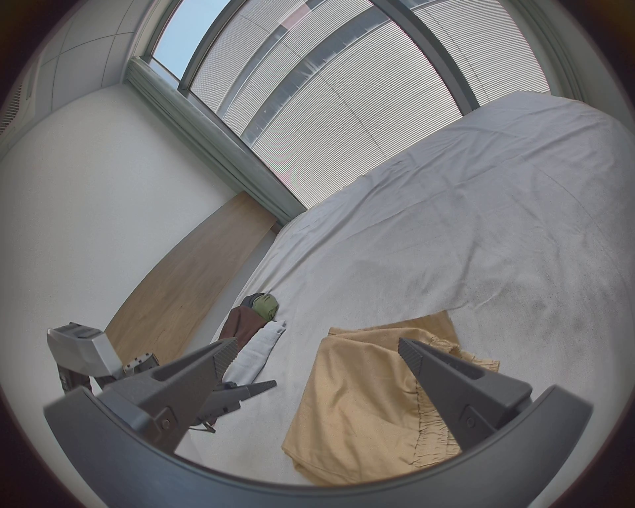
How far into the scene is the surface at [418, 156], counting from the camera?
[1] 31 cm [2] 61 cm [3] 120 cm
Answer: [2]
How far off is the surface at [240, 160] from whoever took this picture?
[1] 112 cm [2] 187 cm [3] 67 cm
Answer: [1]
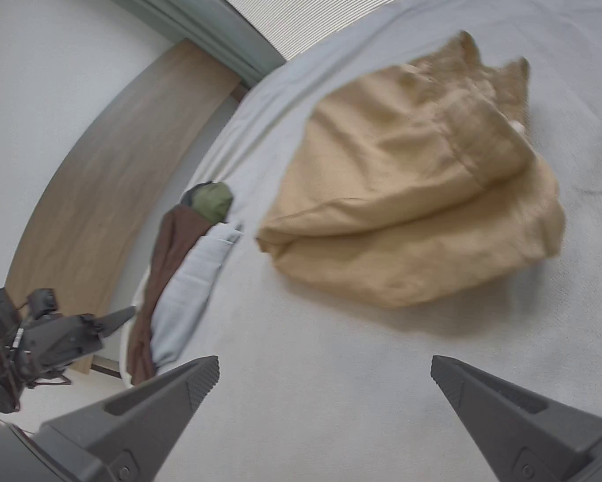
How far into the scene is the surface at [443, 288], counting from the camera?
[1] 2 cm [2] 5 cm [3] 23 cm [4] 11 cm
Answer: [4]
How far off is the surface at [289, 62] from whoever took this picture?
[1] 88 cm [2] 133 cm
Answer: [1]
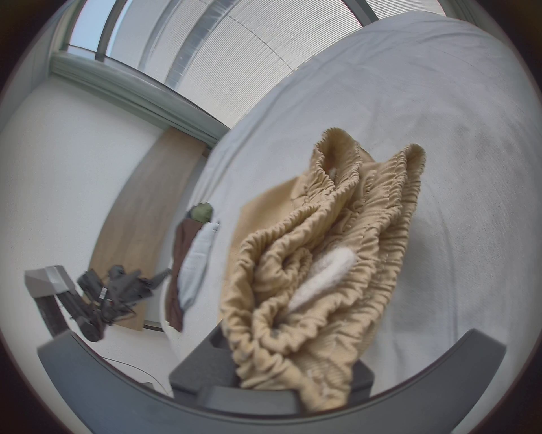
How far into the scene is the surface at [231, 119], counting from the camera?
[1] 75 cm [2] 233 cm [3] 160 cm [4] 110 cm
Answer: [4]
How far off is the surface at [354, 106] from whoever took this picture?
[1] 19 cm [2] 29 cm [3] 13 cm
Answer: [1]
